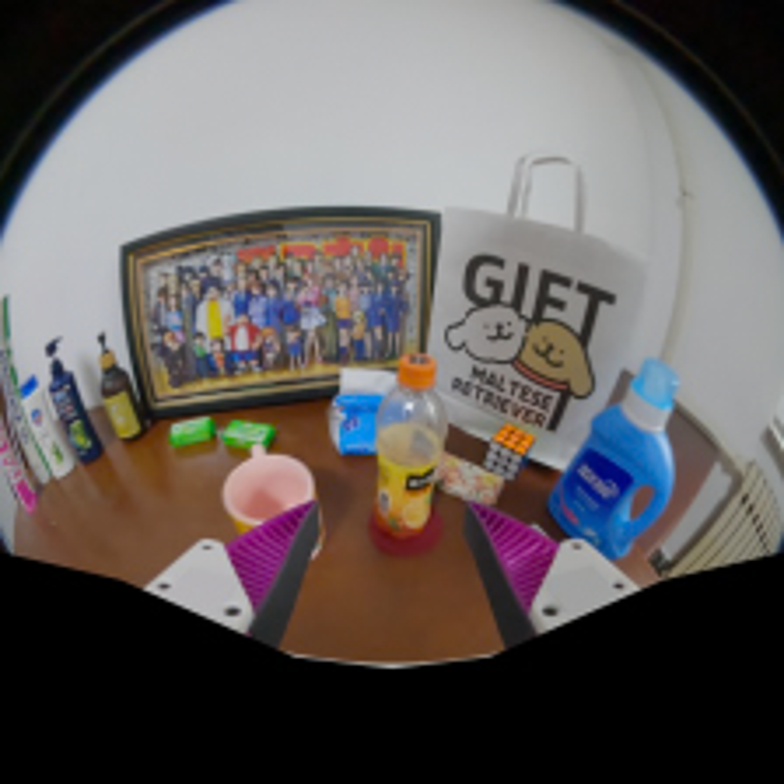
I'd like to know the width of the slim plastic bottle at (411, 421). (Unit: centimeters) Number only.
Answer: 5.5
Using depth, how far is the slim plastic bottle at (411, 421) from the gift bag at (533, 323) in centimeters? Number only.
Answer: 24.6
